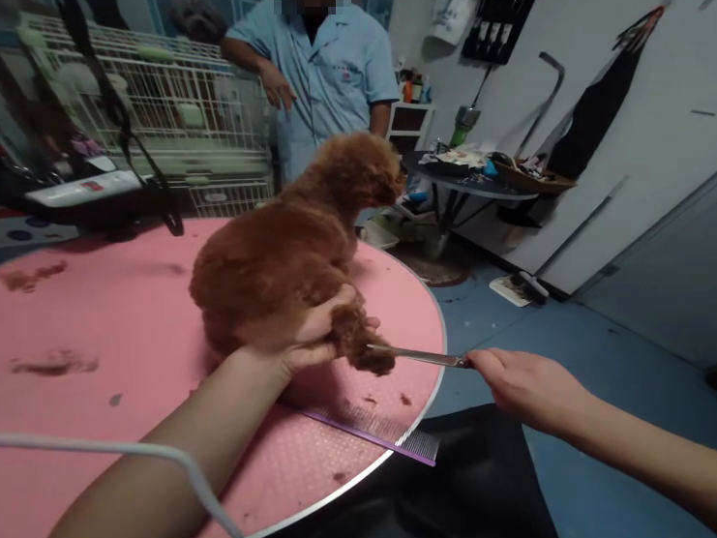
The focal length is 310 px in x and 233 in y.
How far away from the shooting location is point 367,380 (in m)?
0.41

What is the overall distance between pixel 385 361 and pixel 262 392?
0.365 feet

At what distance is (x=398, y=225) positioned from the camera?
83.75 inches

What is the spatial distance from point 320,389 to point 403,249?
1.73 metres

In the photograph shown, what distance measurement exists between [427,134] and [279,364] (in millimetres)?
2246

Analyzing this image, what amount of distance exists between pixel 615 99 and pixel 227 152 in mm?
1657

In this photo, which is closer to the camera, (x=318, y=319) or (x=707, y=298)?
(x=318, y=319)

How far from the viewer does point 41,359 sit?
429 mm

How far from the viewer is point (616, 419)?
211mm

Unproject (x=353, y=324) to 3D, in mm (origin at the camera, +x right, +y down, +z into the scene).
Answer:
(-4, 68, 281)

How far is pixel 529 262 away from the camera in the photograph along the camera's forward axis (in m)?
1.80

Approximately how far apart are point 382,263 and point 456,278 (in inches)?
50.31

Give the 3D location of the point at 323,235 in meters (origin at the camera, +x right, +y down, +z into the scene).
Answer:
(-0.041, -0.055, 0.400)

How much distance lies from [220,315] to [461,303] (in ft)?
5.03

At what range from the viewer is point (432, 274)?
1819 millimetres

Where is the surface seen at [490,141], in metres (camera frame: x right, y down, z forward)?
(0.676, -0.852, 1.577)

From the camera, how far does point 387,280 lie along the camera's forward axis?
2.011 ft

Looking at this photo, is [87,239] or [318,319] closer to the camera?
[318,319]

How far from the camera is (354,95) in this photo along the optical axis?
122.5 centimetres

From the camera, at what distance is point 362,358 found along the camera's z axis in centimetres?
26.3

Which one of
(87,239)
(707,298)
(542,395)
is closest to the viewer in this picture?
(542,395)

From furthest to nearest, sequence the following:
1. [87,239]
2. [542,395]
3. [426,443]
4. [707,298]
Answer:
[707,298], [87,239], [426,443], [542,395]
